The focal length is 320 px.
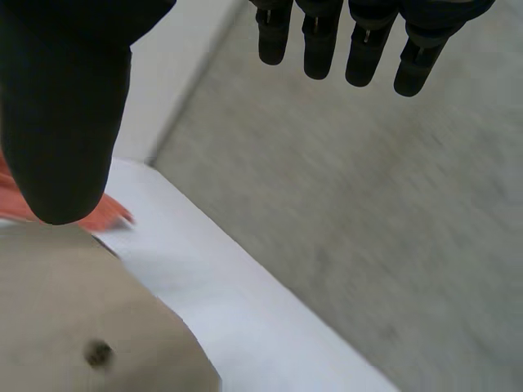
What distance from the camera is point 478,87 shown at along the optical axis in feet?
1.927

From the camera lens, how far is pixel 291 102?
775 mm

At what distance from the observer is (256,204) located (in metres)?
0.787

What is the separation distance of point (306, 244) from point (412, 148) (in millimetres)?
295

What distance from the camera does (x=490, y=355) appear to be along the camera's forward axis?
52.7cm

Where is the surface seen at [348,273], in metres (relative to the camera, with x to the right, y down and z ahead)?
(0.184, 0.163, 0.658)

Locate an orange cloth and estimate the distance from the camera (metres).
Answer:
(102, 215), 0.494 metres

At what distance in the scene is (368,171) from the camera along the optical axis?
26.21 inches

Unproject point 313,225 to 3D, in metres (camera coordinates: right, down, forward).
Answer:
(0.122, 0.071, 0.707)

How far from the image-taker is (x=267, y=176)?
782 millimetres

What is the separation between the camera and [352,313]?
0.643 m

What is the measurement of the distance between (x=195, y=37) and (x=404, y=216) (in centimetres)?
69.8

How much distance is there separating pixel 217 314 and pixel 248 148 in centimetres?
45.7

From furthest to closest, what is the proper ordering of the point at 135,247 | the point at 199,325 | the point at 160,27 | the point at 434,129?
the point at 160,27 > the point at 434,129 > the point at 135,247 > the point at 199,325

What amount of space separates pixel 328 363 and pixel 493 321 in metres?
0.286

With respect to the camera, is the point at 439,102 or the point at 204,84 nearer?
the point at 439,102

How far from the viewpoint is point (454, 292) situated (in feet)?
1.847

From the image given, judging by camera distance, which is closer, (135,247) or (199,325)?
(199,325)
